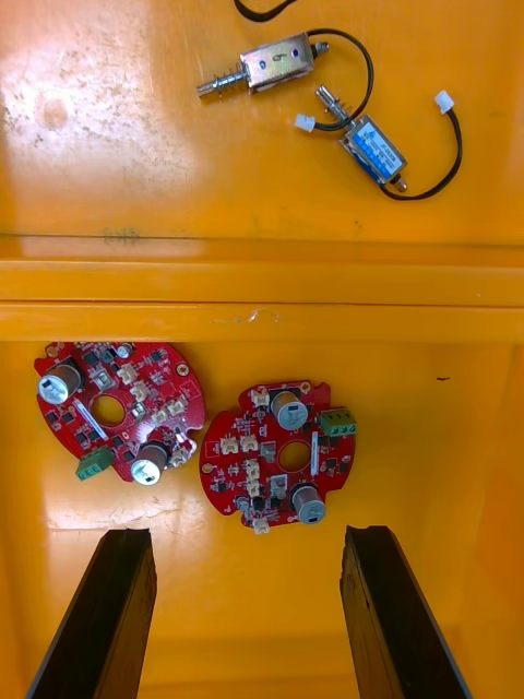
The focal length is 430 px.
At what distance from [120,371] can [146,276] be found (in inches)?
2.95

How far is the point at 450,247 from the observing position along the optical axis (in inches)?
8.81

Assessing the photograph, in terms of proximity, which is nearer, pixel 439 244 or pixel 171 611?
pixel 439 244

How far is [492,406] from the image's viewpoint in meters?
0.254

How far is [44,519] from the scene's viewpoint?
256 millimetres

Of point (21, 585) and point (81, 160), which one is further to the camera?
point (21, 585)

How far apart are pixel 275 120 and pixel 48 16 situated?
0.109m

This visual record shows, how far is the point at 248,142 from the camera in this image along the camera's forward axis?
0.676 feet

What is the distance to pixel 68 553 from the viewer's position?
10.38 inches

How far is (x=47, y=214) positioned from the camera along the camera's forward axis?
210mm

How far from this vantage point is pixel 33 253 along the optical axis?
0.181 m

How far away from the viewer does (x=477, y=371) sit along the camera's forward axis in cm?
24.7

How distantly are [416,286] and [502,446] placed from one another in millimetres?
153

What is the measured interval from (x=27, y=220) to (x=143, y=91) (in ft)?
0.274

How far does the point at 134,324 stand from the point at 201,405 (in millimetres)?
78

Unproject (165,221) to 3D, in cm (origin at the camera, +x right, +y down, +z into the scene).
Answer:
(-4.3, -5.9, 21.4)

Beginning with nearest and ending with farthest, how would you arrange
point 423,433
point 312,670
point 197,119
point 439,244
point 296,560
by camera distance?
point 197,119 < point 439,244 < point 423,433 < point 296,560 < point 312,670

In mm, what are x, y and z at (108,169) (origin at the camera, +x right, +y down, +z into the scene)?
(-69, -81, 206)

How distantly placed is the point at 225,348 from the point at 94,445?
0.092m

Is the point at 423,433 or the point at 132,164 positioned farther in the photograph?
the point at 423,433

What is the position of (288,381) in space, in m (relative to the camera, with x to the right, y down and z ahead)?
(0.021, 0.024, 0.240)

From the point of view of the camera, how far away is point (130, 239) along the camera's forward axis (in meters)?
0.215

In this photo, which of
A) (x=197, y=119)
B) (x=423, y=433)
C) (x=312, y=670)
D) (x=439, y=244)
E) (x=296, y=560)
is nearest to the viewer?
(x=197, y=119)
